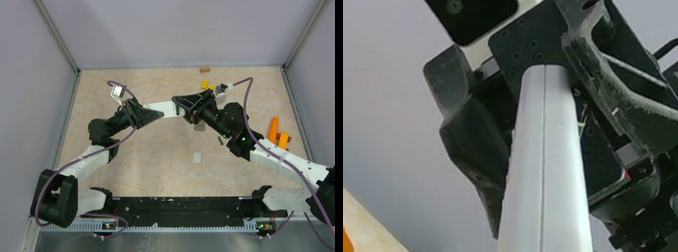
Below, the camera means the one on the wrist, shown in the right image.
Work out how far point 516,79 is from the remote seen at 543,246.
around 6.9 inches
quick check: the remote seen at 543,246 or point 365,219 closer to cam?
the remote seen at 543,246
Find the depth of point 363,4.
around 31.1 inches
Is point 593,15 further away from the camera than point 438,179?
nope
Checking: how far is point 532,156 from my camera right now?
around 4.8 inches
